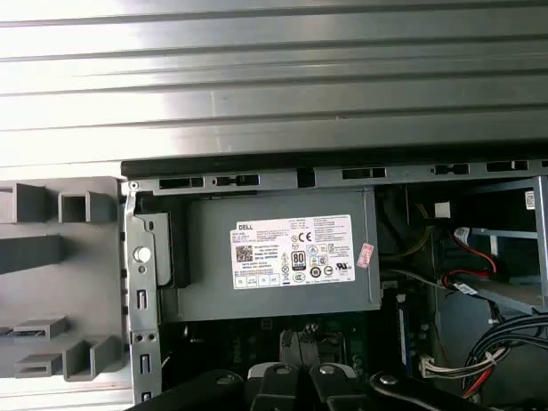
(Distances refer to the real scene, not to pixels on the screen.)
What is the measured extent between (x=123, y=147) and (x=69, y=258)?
13.1 centimetres

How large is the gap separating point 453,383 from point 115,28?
507 millimetres

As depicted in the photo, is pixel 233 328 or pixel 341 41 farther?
pixel 341 41

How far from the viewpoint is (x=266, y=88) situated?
1.265 ft

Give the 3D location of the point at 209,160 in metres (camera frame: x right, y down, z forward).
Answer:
(-0.039, -0.027, 0.213)

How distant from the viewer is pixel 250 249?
0.735 feet

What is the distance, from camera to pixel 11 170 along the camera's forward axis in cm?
37.9

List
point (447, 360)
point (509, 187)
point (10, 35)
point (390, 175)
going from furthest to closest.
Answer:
point (10, 35) → point (447, 360) → point (509, 187) → point (390, 175)

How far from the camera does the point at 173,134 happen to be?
383 mm

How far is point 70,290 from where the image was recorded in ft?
1.211

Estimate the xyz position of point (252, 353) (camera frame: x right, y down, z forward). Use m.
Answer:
(-0.022, 0.152, 0.360)

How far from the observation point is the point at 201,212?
22.4 centimetres

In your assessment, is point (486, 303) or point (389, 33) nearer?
point (486, 303)

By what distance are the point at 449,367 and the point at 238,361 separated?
0.219 m

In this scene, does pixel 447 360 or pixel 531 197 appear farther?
pixel 447 360

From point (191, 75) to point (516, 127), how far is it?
0.364 meters

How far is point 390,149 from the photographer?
216 millimetres

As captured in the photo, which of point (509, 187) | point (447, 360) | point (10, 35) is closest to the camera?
point (509, 187)

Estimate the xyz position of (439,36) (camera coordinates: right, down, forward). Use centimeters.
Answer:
(18.4, -18.8, 39.0)

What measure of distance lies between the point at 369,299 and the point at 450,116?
0.864ft

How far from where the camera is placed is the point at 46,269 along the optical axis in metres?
0.369

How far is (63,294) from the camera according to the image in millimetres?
369

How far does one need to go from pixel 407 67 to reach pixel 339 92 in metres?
0.082
